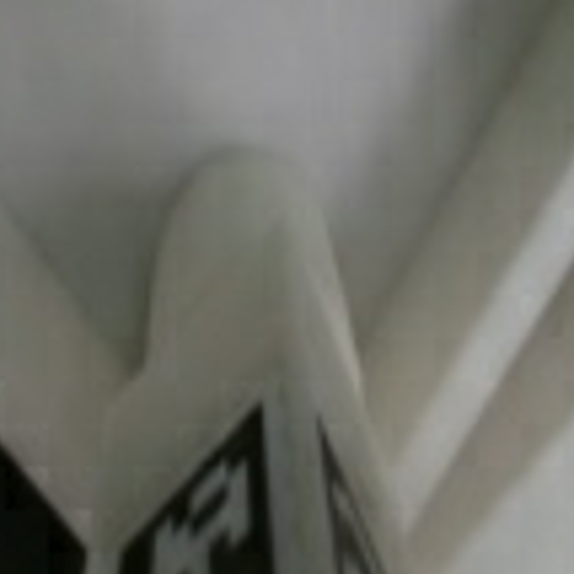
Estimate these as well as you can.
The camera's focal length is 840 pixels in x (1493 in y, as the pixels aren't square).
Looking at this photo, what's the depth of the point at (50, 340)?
Roughly 13.9 cm.

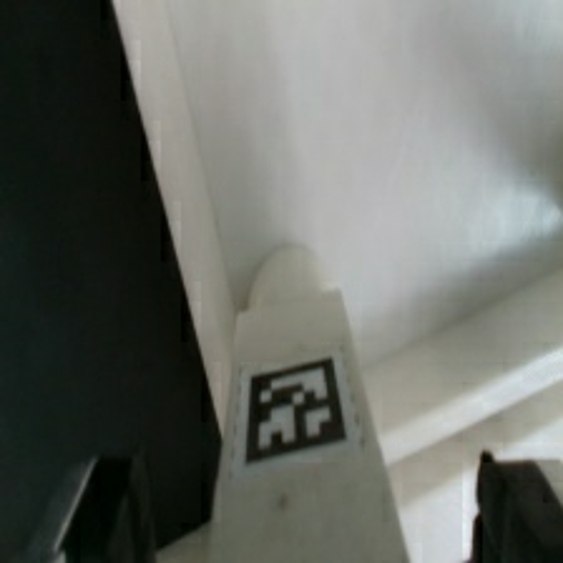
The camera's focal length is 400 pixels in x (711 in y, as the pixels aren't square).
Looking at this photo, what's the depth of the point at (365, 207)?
Roughly 13.9 cm.

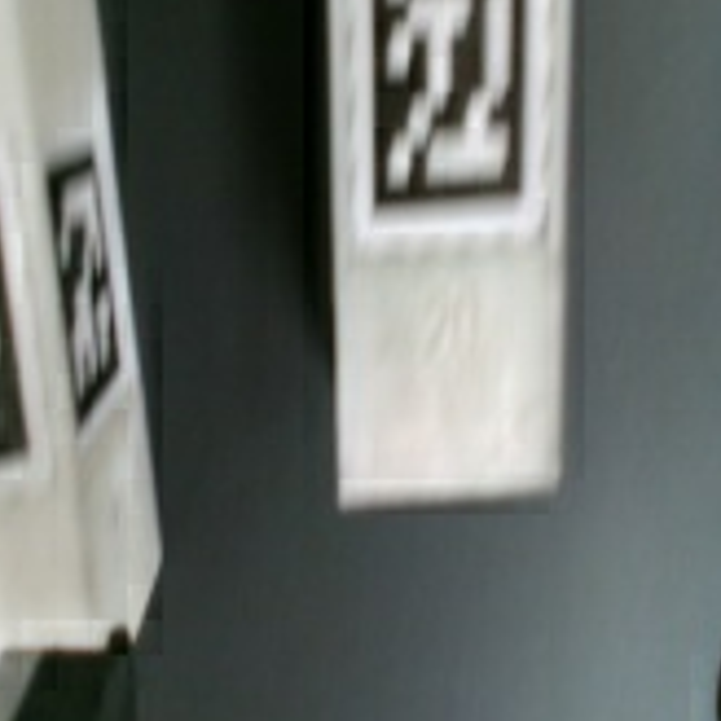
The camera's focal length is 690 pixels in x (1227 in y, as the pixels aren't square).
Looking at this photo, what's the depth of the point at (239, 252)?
Roughly 12.2 cm.

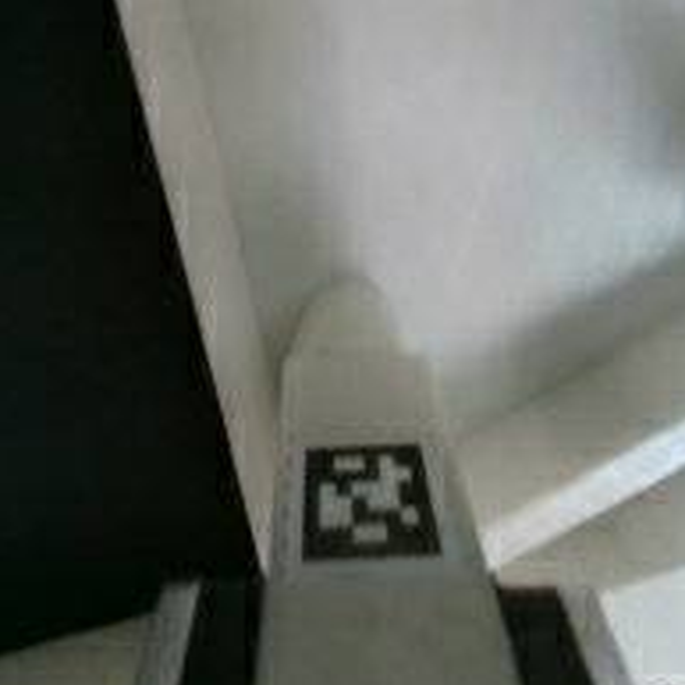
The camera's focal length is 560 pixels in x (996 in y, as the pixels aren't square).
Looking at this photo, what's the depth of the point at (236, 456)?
Roughly 12.4 cm.

